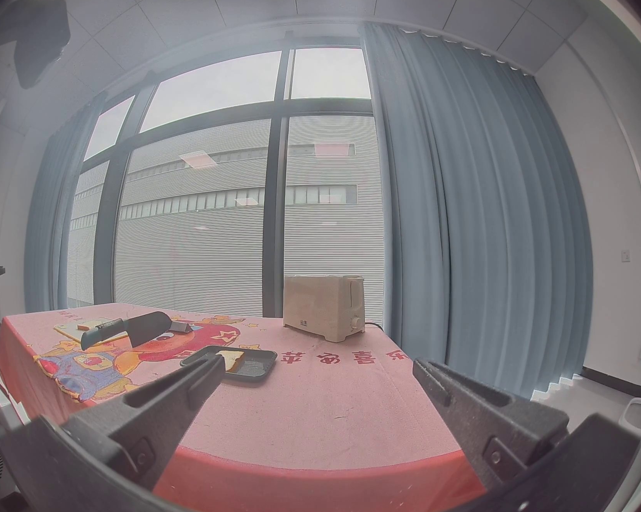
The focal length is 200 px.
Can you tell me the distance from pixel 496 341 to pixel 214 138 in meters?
2.142

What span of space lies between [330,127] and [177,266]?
133.6cm

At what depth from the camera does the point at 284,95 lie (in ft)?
3.552

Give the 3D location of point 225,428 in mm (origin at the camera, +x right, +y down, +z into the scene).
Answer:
(-105, 190, 167)

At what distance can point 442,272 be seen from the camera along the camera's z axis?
74.1 cm

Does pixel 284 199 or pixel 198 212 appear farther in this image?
pixel 198 212

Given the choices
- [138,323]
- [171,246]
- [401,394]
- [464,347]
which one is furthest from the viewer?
[171,246]

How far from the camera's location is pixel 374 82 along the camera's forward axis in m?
0.919

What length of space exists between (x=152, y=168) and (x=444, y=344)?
2.217 meters

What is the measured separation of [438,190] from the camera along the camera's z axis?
821mm

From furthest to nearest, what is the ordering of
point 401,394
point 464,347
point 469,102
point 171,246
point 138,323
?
point 171,246
point 469,102
point 464,347
point 138,323
point 401,394

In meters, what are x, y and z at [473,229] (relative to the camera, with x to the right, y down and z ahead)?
(0.735, -0.133, 0.824)

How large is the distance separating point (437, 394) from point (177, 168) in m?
1.746

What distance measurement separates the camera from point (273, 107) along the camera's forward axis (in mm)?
1079

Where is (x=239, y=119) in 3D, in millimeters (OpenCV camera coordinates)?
(-551, -937, 1170)

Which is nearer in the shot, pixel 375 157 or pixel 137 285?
pixel 375 157

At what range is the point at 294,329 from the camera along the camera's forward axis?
0.556 meters

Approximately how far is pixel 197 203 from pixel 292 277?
104.5 centimetres

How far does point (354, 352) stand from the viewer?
0.396 metres

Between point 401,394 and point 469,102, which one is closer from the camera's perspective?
point 401,394

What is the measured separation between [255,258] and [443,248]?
98.9 centimetres

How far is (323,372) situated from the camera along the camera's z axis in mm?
312

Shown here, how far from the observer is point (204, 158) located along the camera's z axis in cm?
121.8
